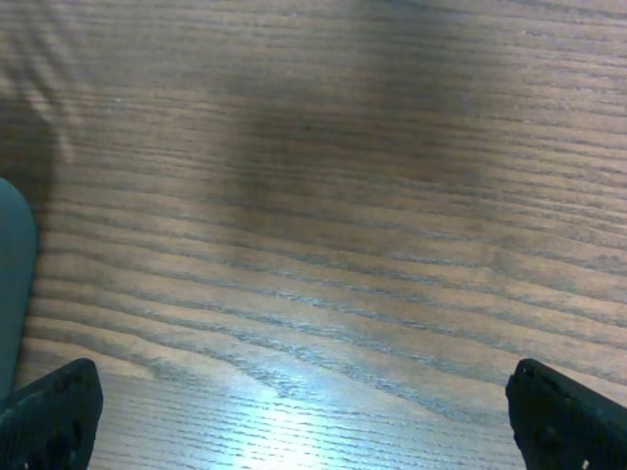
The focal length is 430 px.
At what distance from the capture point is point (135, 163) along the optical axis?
8.20 inches

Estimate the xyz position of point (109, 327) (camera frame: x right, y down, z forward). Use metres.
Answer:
(-0.100, 0.045, 0.203)

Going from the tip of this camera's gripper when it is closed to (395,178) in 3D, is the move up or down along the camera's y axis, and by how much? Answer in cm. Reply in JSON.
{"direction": "up", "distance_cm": 6.1}

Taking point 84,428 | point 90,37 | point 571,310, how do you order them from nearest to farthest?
point 84,428
point 571,310
point 90,37

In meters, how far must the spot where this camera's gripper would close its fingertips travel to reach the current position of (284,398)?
0.110

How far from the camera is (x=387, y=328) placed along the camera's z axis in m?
0.195

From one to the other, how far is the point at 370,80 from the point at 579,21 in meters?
0.100

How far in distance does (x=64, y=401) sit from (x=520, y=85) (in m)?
0.214

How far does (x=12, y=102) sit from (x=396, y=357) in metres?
0.233

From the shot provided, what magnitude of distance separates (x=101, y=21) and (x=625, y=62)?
0.839ft

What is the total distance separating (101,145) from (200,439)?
0.152m

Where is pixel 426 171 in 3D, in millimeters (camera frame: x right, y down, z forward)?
(52, -30, 200)

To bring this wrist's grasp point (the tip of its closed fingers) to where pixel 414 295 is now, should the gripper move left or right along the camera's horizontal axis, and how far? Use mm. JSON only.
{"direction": "right", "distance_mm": 50}

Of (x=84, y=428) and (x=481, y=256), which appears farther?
(x=481, y=256)

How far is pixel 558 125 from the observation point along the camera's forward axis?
0.197m

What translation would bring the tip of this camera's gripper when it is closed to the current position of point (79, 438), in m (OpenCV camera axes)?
(-0.046, 0.009, -0.008)

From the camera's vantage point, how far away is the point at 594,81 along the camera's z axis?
0.198 metres

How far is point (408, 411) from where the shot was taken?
0.192 meters

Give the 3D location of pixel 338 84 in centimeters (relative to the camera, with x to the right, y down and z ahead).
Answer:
(1.2, -7.3, 20.5)

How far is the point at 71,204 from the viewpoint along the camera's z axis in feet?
0.685

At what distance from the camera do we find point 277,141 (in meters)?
0.205

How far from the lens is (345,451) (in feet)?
0.632

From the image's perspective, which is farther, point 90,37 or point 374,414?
point 90,37

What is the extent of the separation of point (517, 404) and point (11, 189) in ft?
0.742

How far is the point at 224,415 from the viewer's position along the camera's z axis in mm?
197

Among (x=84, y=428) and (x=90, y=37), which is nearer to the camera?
(x=84, y=428)

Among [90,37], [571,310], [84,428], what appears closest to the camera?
[84,428]
